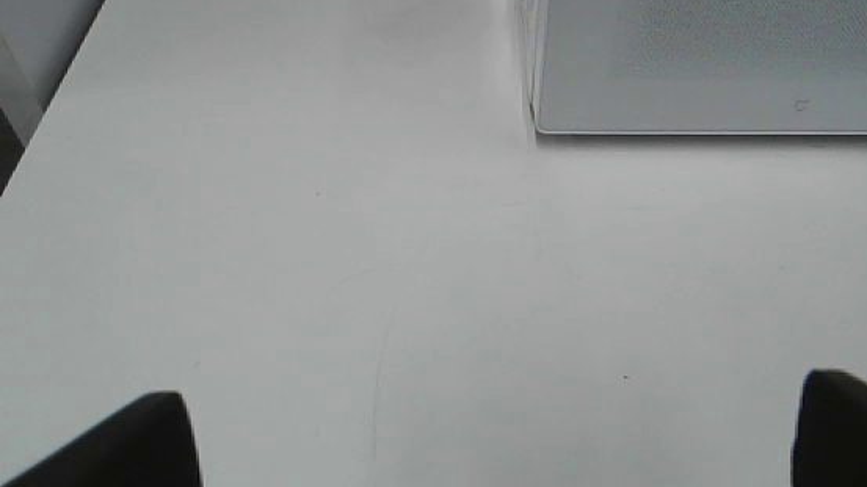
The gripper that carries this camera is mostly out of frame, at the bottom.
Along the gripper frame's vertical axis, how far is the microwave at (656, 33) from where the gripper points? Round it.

Up 0.04 metres.

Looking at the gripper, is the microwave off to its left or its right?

Right.

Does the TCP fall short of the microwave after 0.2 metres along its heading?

Yes.

